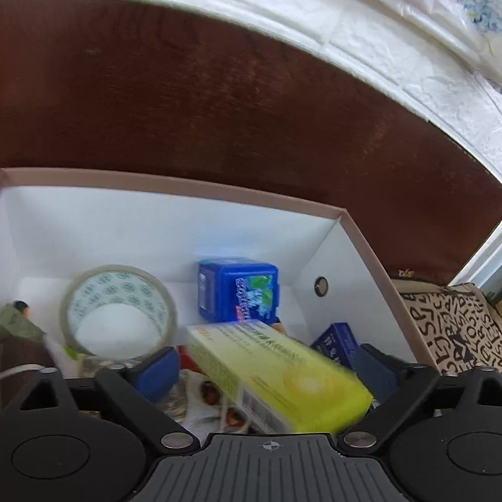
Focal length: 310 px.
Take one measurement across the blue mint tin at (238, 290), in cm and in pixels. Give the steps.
Physical size ≈ 7.4 cm
Endpoints: (196, 290), (280, 291)
Size in the image = sqrt((280 - 196)^2 + (291 - 290)^2) = 84 px
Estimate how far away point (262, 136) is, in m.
0.222
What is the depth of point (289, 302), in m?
0.339
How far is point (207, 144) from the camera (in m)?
0.211
